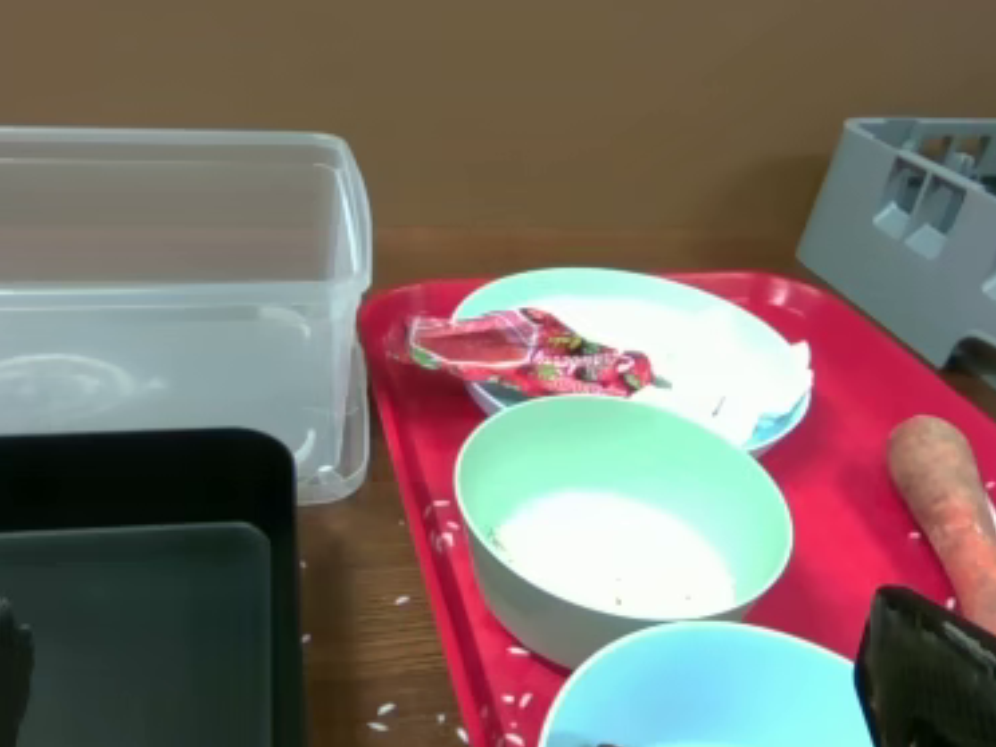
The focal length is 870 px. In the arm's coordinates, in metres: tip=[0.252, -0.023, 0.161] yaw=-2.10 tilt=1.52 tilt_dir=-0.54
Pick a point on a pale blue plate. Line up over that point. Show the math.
Pale blue plate: at (718, 697)
Going straight down, the gripper lands: below the image
Gap right in the image ≈ 0.096 m
Gap up in the image ≈ 0.109 m
Image right, in the arm's axes = (cos(yaw), sin(yaw)) = (cos(-2.10), sin(-2.10)) = (-0.505, -0.863)
Image up, in the arm's axes = (-sin(yaw), cos(yaw)) = (0.863, -0.505)
Move = gap right · image right + gap up · image up = 0.096 · (-0.505, -0.863) + 0.109 · (0.863, -0.505) = (0.046, -0.138) m
New position = tip + move = (0.252, -0.023) + (0.046, -0.138) = (0.298, -0.161) m
Length of the move = √(0.046² + (-0.138)²) = 0.145 m
Lined up before the move (within 0.02 m)? 0.145 ≥ 0.02, so no
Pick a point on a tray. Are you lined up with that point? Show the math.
Tray: at (860, 547)
Going straight down, the gripper lands: below the image
Gap right in the image ≈ 0.188 m
Gap up in the image ≈ 0.205 m
Image right, in the arm's axes = (cos(yaw), sin(yaw)) = (cos(-2.10), sin(-2.10)) = (-0.505, -0.863)
Image up, in the arm's axes = (-sin(yaw), cos(yaw)) = (0.863, -0.505)
Move = gap right · image right + gap up · image up = 0.188 · (-0.505, -0.863) + 0.205 · (0.863, -0.505) = (0.082, -0.266) m
New position = tip + move = (0.252, -0.023) + (0.082, -0.266) = (0.334, -0.289) m
Length of the move = √(0.082² + (-0.266)²) = 0.278 m
Lined up (within 0.02 m)? 0.278 ≥ 0.02, so no
